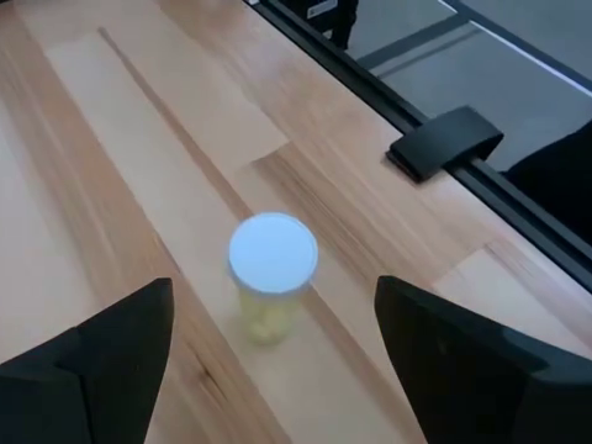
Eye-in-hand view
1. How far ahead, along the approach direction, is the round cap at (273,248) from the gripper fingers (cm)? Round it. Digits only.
1
